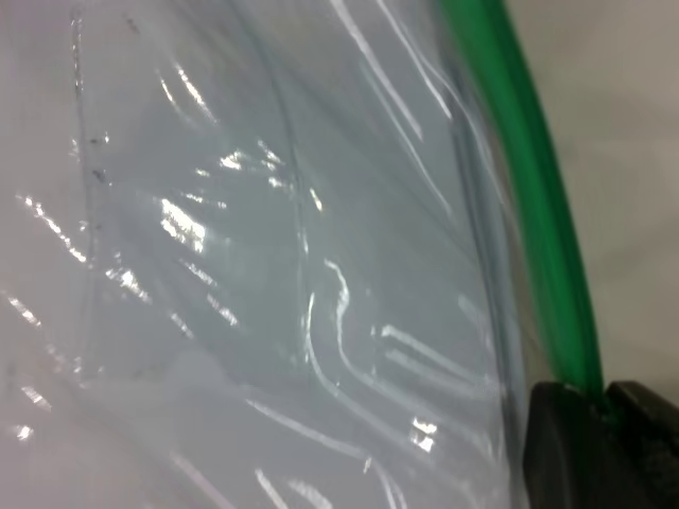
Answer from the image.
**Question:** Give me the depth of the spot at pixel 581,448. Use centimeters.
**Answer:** 10.0

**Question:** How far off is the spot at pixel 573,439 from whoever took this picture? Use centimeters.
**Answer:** 10.5

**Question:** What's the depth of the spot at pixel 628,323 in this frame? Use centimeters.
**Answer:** 14.9

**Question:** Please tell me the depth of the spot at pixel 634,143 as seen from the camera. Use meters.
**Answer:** 0.159

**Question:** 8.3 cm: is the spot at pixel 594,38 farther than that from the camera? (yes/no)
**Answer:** Yes.

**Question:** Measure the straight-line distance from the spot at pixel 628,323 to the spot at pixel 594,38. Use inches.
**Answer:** 2.9

